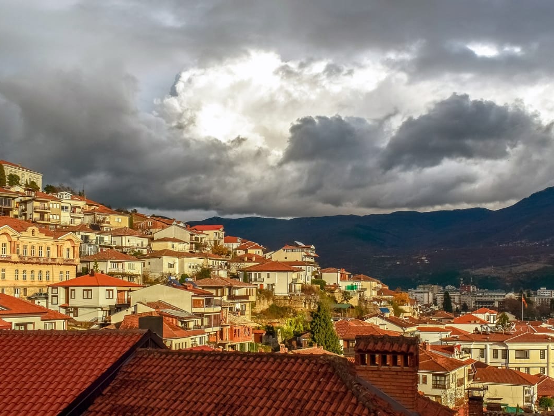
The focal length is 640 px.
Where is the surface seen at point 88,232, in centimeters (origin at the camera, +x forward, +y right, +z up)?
(7886, -2244, -293)

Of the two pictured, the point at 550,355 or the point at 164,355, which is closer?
the point at 164,355

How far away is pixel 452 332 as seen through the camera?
7076 cm

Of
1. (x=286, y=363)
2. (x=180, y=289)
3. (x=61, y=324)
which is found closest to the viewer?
(x=286, y=363)

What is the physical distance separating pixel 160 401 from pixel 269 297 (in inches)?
2410

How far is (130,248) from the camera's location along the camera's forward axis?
3134 inches

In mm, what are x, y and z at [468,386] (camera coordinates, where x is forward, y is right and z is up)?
(50015, 15110, -14059)

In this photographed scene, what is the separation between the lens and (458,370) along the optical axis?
47089 mm

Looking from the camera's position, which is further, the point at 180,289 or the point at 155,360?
the point at 180,289

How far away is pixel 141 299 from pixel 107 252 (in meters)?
18.4

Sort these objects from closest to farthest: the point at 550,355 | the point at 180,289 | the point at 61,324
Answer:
the point at 61,324 < the point at 180,289 < the point at 550,355

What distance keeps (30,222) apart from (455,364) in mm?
52105

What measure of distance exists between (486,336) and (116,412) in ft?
213

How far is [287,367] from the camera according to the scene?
387 inches

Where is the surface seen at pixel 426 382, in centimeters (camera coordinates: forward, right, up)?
(4463, 1047, -1227)

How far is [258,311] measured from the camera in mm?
68483

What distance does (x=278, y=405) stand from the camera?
29.5 feet

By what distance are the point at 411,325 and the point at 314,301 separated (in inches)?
470

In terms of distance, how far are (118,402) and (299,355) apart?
110 inches

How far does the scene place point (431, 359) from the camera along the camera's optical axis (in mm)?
46735

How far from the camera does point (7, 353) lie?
36.7 feet

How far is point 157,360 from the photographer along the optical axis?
1071 cm

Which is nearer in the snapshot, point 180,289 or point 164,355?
point 164,355
